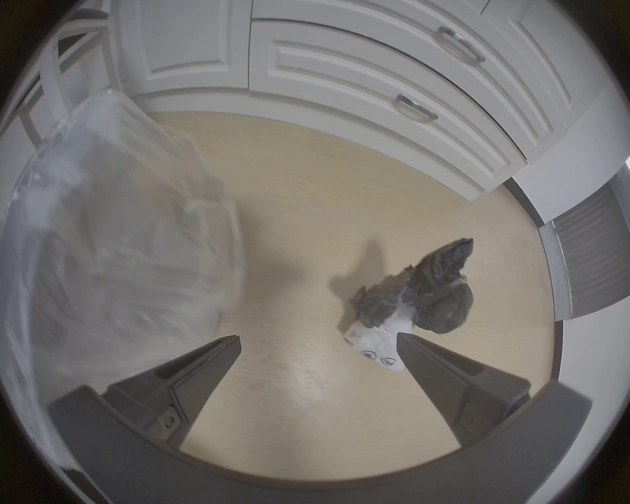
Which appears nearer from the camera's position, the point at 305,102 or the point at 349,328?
the point at 349,328

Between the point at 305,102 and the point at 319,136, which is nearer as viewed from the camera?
the point at 305,102

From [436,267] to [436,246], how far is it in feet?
0.838

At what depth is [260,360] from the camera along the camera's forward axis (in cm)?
20.9

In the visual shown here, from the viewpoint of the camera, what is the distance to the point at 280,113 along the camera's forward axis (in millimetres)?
373

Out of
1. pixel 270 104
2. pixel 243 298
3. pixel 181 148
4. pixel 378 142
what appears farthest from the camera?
pixel 378 142

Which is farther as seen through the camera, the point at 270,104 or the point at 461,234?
the point at 461,234

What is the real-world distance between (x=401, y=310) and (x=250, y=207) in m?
0.286

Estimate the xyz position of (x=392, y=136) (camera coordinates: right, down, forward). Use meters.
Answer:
(0.204, -0.306, 0.375)

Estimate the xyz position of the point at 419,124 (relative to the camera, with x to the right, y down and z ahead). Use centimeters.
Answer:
(25.6, -31.5, 31.7)

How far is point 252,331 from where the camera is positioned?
0.222 metres

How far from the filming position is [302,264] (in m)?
0.273

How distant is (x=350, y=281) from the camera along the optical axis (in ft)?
0.919

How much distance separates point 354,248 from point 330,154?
0.251 meters

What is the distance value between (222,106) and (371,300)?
1.967ft

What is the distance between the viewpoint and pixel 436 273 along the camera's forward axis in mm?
159

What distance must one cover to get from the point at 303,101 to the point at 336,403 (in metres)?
0.617

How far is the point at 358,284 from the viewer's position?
0.281 metres

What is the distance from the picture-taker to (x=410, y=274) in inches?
7.45

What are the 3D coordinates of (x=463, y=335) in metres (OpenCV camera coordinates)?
(0.342, 0.192, 0.291)

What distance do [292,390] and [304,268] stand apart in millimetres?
186

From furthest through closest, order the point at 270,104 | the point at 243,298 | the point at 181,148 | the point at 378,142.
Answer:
the point at 378,142, the point at 270,104, the point at 181,148, the point at 243,298

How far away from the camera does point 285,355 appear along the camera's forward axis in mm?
220
